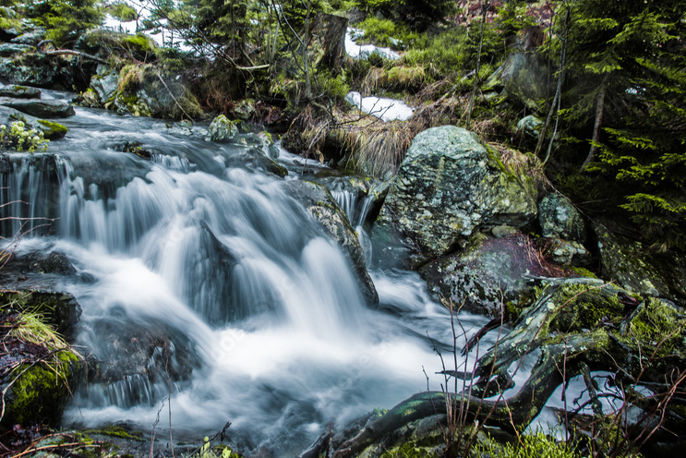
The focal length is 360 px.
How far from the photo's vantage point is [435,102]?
8.39m

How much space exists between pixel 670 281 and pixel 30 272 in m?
7.82

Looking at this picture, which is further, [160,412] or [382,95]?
[382,95]

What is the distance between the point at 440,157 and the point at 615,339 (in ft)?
11.6

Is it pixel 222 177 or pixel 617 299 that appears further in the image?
pixel 222 177

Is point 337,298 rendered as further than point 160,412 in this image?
Yes

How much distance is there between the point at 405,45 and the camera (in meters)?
11.6

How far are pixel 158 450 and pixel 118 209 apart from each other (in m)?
3.80

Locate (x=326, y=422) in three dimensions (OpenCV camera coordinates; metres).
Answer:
(-0.19, 1.78, 3.54)

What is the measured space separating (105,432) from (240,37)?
10155 millimetres

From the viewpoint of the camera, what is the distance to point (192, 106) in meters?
9.64

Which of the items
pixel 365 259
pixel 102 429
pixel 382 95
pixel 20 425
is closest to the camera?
pixel 20 425

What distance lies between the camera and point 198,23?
921 centimetres

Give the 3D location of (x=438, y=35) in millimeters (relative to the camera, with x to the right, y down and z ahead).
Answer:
(2905, -6108, 11356)

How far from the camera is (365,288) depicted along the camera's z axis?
5.44m

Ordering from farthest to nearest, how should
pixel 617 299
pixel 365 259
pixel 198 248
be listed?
1. pixel 365 259
2. pixel 198 248
3. pixel 617 299

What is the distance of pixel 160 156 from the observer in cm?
626

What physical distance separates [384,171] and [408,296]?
299 centimetres

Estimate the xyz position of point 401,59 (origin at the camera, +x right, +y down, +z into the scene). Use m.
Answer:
(1.60, -4.89, 10.30)

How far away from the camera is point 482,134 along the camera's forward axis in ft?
24.1

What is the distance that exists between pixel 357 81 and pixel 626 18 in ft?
20.1

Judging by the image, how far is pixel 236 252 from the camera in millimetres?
4963

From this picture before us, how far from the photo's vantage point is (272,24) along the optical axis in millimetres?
10053
